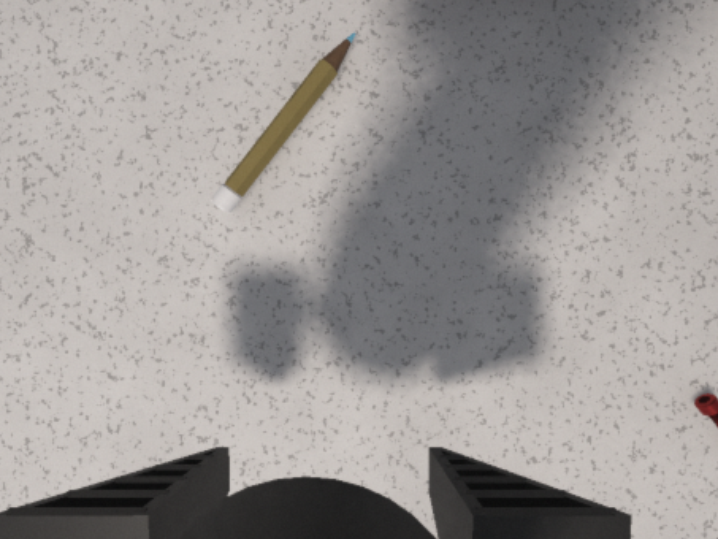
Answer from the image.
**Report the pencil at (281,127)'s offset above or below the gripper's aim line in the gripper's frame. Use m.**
Up: 0.13 meters.

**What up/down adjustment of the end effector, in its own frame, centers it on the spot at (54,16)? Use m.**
Up: 0.18 meters.

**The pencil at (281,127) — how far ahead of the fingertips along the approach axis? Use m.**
Around 0.05 meters.

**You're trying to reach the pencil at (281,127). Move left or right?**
Left.

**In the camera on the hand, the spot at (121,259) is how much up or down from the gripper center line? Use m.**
Up: 0.07 meters.

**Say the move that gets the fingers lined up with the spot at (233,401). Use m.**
Left: 0.05 meters, then up: 0.00 meters.

